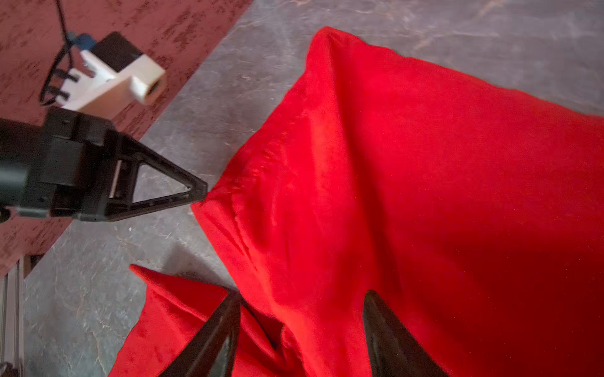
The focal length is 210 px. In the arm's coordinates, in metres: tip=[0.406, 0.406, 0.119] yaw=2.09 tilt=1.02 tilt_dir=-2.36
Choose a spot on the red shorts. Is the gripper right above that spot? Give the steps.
Red shorts: at (424, 163)
Going straight down, the gripper lands at: (331, 304)
Error right in the picture: about 0.085 m
Error up in the picture: about 0.099 m
Picture right, in the arm's axes = (cos(yaw), sin(yaw)) = (cos(2.09), sin(2.09)) = (-0.496, 0.868)
Picture up, in the arm's axes = (-sin(yaw), cos(yaw)) = (-0.868, -0.496)
Move = error right * picture right + error up * picture up = 0.085 * (-0.496, 0.868) + 0.099 * (-0.868, -0.496) = (-0.128, 0.025) m
Goal = tip + move = (0.406, 0.406) + (-0.128, 0.025) = (0.278, 0.431) m
Length of the move = sqrt((-0.128)^2 + 0.025^2) = 0.130 m
Lined up (within 0.02 m)? 0.130 >= 0.02, so no
